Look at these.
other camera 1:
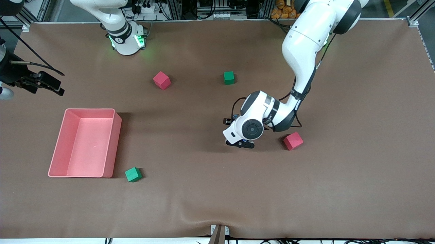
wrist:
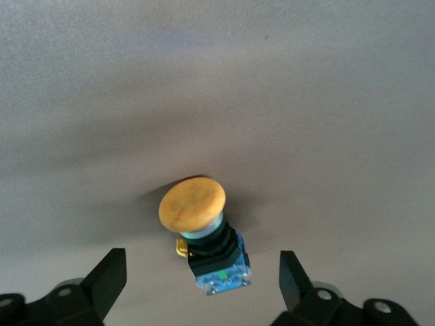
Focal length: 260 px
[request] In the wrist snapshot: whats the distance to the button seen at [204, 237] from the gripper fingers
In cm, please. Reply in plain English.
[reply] 2.5 centimeters in a straight line.
